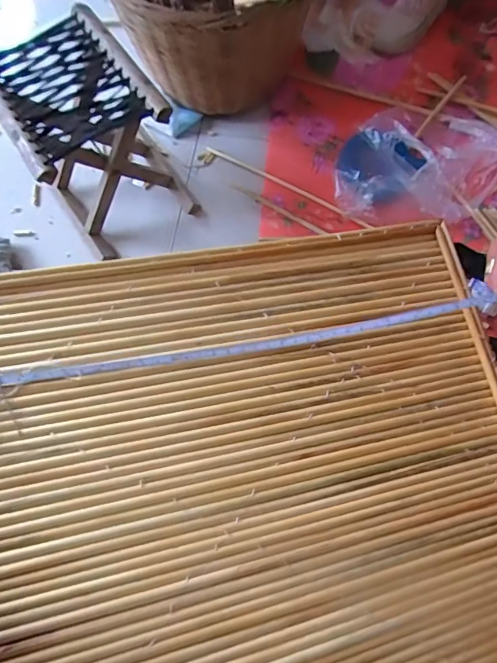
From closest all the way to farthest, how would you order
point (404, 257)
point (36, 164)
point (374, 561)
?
point (374, 561), point (404, 257), point (36, 164)

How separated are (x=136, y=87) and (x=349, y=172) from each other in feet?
1.292

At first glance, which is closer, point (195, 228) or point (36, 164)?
point (36, 164)

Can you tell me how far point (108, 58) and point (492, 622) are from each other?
0.876m

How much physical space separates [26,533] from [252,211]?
0.767 m

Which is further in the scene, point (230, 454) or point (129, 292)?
point (129, 292)

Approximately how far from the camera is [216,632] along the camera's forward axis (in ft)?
0.813

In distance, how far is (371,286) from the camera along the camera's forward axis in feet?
1.162

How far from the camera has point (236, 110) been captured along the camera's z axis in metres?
1.000

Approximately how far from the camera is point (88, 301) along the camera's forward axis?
329mm

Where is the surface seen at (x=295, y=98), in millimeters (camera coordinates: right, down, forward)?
(107, -501, 1013)

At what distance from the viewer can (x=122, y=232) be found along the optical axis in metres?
0.934

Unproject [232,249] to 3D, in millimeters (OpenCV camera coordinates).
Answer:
(-11, -61, 349)

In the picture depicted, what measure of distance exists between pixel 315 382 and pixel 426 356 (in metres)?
0.094

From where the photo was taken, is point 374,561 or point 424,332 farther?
point 424,332

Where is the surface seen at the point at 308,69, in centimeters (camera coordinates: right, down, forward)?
(13.5, -56.0, 101.0)

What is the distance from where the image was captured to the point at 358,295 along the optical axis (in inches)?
13.80

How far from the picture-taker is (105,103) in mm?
742

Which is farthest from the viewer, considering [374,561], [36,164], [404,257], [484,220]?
[484,220]

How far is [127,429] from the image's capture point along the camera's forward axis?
0.293 meters

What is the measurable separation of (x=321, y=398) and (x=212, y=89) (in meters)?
0.811

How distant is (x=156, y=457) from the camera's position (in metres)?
0.288

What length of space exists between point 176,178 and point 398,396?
29.99 inches
